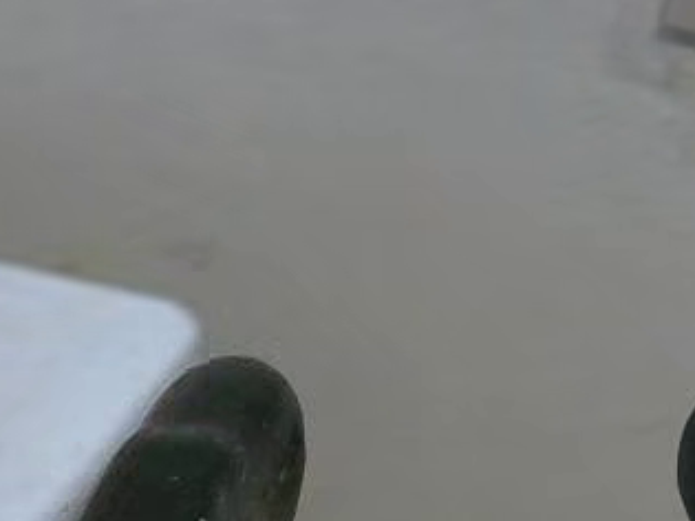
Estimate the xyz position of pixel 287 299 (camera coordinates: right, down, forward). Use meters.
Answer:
(-0.030, 0.020, 0.471)

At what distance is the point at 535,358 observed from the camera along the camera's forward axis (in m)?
0.448

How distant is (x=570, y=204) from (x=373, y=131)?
0.319 ft

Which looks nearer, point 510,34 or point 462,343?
point 510,34

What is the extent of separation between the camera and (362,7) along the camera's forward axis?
40.5 cm

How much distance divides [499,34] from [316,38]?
0.083 m

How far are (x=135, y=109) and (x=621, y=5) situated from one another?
0.760 ft

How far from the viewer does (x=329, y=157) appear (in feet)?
1.430

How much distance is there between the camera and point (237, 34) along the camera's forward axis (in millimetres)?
425

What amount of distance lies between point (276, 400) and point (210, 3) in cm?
35.5

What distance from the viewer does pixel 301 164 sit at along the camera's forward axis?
0.441 metres

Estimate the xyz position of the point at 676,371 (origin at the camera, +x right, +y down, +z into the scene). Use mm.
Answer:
(163, 55, 431)

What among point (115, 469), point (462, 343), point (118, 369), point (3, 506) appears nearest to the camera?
point (115, 469)

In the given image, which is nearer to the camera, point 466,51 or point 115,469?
point 115,469

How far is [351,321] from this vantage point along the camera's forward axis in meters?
0.466

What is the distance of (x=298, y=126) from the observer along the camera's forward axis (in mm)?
434

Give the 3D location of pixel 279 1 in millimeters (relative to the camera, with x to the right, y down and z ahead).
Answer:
(-29, -115, 414)

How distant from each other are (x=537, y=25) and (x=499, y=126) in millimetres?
47

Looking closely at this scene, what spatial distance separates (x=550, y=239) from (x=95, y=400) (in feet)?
0.734

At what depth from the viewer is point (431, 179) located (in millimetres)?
427

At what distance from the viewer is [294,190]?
447 mm

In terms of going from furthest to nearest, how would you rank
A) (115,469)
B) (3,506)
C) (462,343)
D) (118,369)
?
1. (462,343)
2. (118,369)
3. (3,506)
4. (115,469)

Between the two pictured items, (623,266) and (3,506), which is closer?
(3,506)
